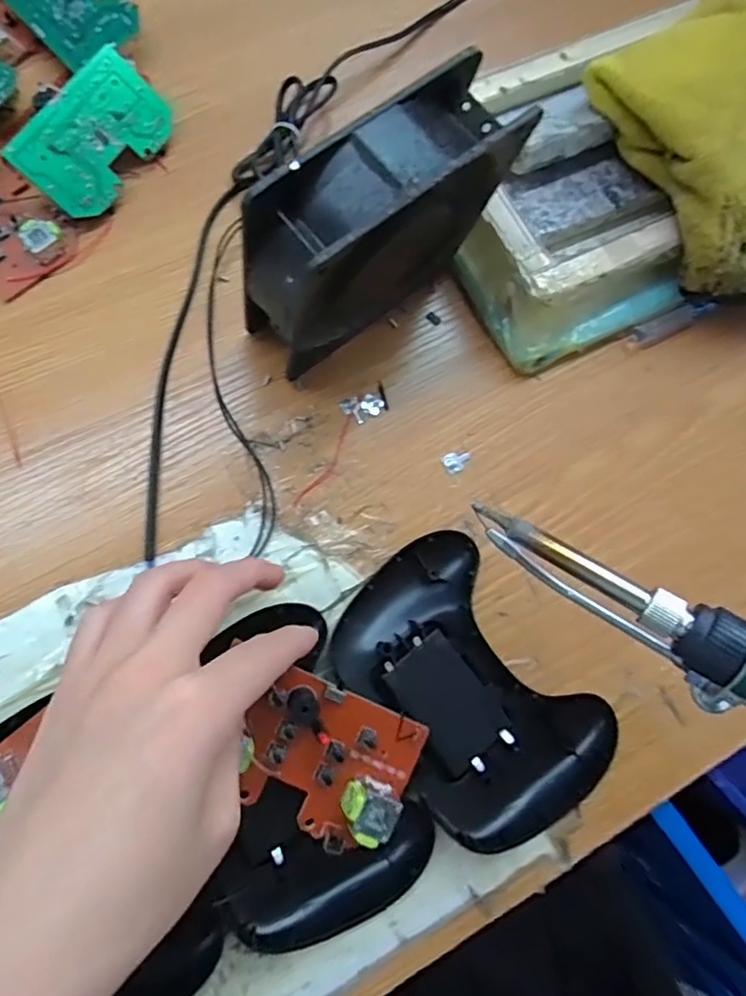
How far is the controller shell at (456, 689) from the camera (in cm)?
26.5
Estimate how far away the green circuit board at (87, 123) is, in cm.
32.7
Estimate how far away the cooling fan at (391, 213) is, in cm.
26.6
